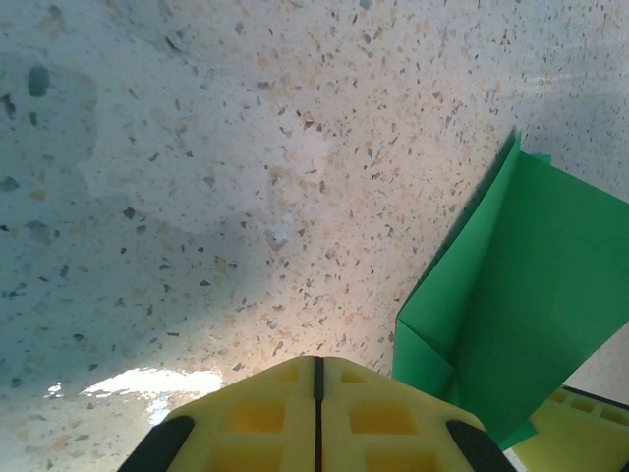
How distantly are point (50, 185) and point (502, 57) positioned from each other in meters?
0.163

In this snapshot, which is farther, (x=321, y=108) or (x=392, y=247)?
(x=392, y=247)

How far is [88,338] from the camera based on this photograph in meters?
0.086

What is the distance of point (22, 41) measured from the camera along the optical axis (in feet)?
0.223

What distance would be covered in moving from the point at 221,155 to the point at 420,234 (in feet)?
0.284

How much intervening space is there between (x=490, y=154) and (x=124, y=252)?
14.8cm

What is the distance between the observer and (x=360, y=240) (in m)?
0.130

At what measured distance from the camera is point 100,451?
94mm

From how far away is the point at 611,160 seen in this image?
0.254 m

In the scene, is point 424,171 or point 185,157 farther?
point 424,171

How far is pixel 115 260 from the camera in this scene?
0.281ft

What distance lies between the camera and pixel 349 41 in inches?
4.27

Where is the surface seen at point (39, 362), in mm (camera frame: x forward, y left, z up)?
(82, 59, -27)

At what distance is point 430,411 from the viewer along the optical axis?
0.065 meters

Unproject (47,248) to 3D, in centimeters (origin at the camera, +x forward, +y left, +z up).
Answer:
(7.8, 5.5, -0.3)

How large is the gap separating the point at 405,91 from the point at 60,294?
11.3cm

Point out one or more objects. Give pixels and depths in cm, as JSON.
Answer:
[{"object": "paper", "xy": [531, 295], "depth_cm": 16.3}]

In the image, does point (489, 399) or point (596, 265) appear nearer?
point (596, 265)
